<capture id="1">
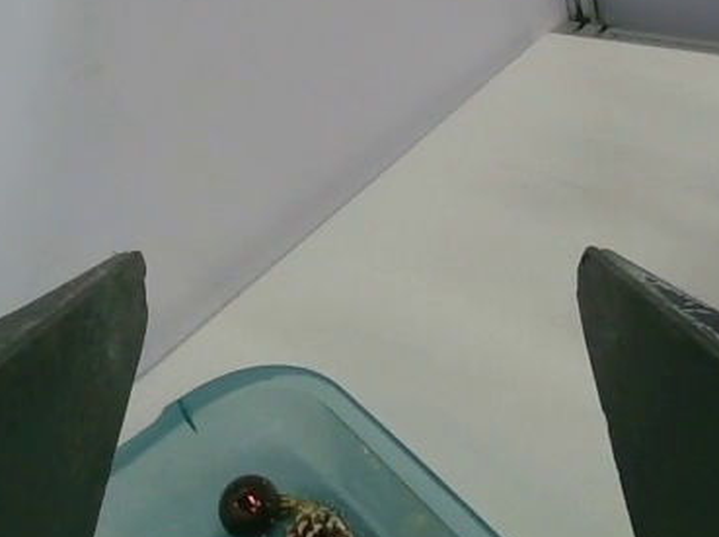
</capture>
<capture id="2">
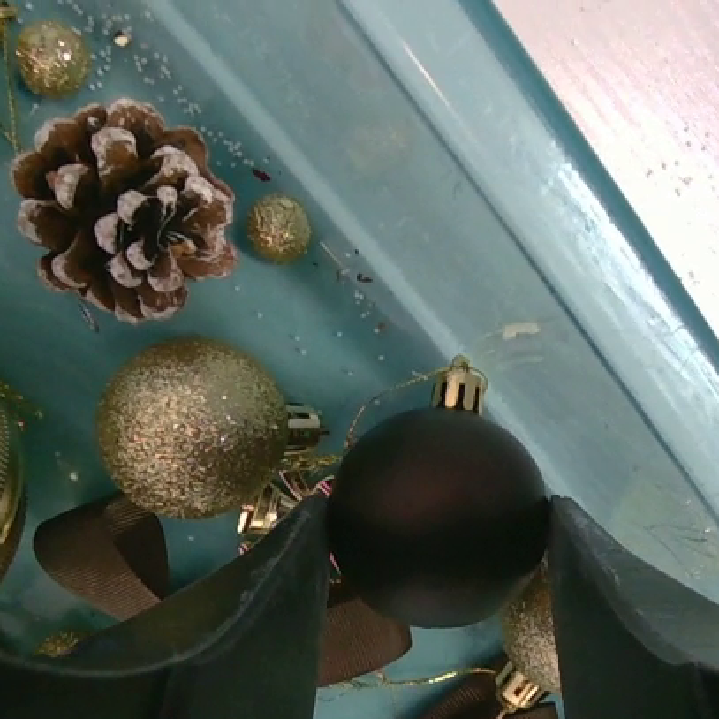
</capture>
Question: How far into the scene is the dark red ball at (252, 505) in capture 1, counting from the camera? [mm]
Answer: The depth is 444mm.

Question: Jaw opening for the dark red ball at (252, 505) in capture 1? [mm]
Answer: Close to 35mm.

